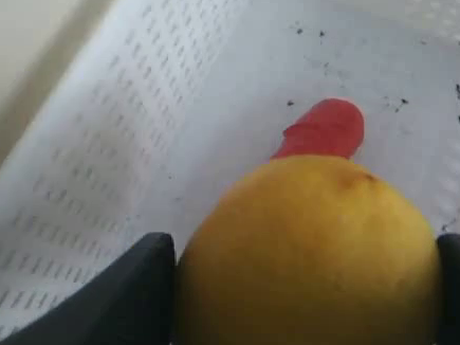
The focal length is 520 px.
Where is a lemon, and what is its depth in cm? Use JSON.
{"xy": [306, 284], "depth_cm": 9.3}
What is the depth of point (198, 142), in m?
0.222
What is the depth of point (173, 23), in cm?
18.3
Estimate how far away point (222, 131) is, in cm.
22.5
